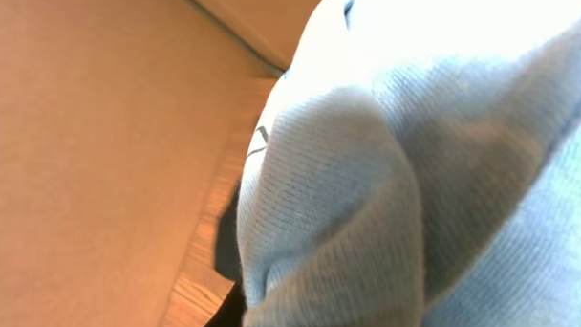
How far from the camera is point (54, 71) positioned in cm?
31.7

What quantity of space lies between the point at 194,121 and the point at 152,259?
0.223 meters

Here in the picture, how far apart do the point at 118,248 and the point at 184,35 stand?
312 millimetres

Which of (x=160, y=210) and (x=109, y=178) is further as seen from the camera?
(x=160, y=210)

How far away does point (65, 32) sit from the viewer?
318 mm

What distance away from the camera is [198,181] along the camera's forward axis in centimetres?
52.3

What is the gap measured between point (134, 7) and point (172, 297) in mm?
443

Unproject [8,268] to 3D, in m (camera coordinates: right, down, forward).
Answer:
(-0.296, 0.110, 0.320)

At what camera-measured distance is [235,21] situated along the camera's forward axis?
1.416 ft

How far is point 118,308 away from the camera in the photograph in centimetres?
44.2

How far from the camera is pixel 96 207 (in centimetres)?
38.7

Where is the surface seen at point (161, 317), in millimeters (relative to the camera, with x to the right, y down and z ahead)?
(-215, 258, 515)

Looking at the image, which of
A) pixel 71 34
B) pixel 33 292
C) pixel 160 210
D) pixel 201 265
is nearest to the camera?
pixel 71 34

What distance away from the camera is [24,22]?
288 millimetres

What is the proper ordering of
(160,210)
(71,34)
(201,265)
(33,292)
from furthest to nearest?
(201,265), (160,210), (33,292), (71,34)

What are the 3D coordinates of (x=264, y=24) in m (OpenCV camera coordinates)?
(-0.034, -0.182, 0.403)

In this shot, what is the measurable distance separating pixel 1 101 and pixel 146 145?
162 millimetres

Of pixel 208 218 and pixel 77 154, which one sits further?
pixel 208 218

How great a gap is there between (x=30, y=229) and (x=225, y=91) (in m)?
0.330

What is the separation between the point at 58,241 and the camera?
1.170 feet

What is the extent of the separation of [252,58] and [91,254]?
1.336 ft

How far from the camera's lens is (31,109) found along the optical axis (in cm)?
30.6

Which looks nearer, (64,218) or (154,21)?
(64,218)
